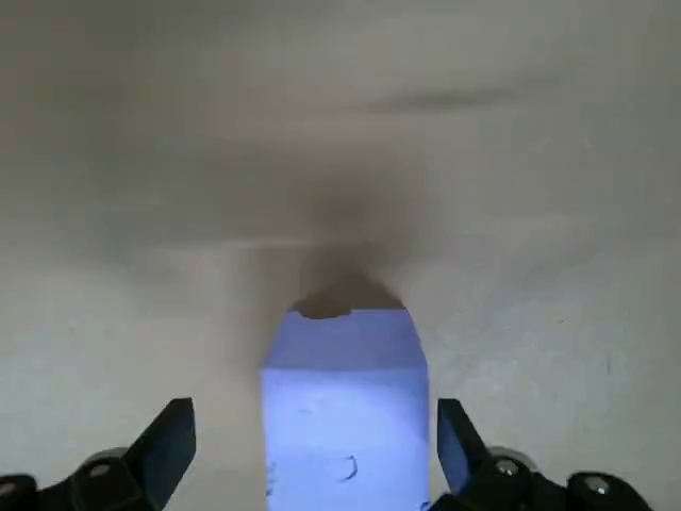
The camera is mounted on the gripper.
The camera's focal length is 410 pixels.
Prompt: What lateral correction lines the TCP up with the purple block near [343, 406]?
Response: 9 millimetres right

